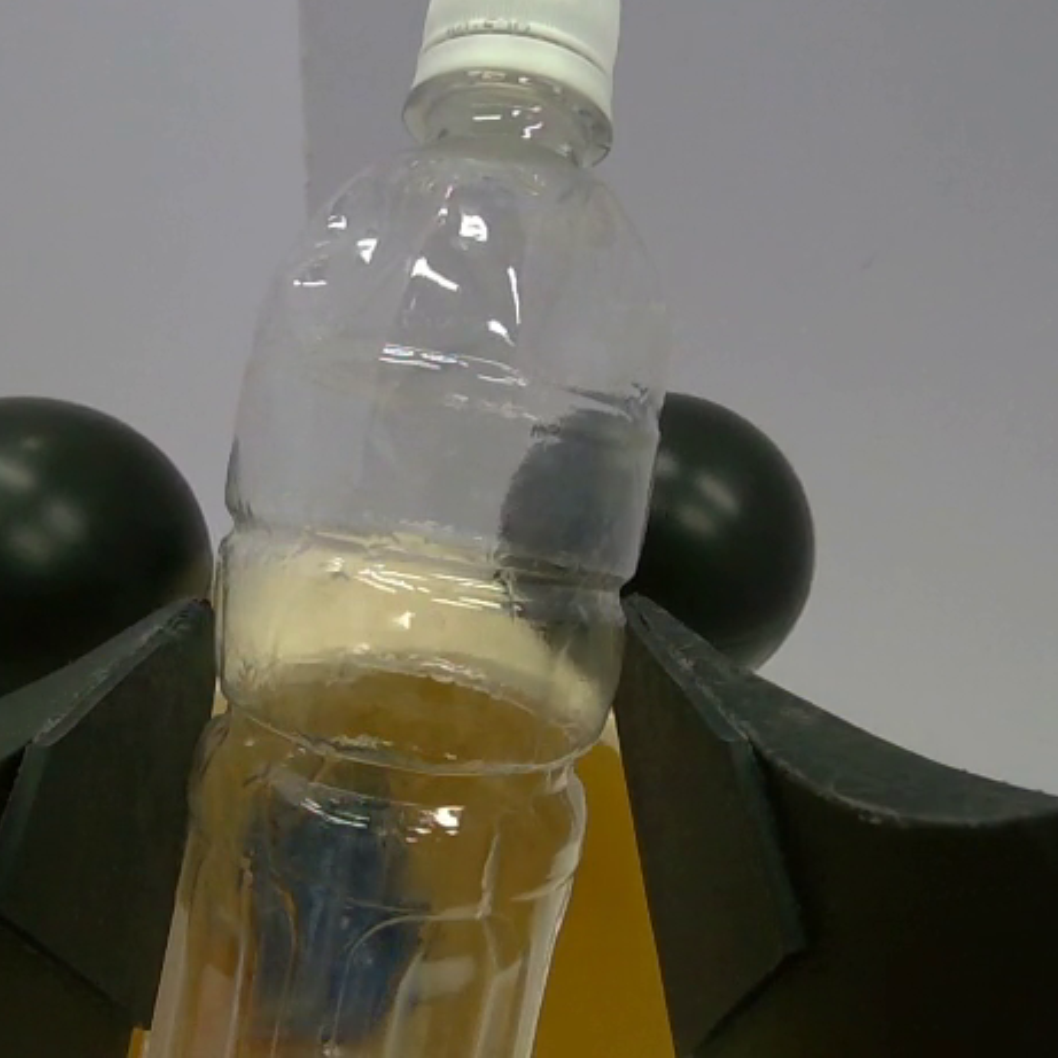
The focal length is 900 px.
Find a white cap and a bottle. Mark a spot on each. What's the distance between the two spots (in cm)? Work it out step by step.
White cap: at (533, 14), depth ≈ 13.5 cm
Bottle: at (462, 336), depth ≈ 13.0 cm
Gap in the image plane ≈ 5.1 cm
Depth gap = 13.5 - 13.0 = 0.5 cm
Total distance = √(gap in the image plane² + depth gap²) = √(5.1² + 0.5²) = 5.1 cm
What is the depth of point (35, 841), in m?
0.09
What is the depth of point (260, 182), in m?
0.54
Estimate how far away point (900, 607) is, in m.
0.52
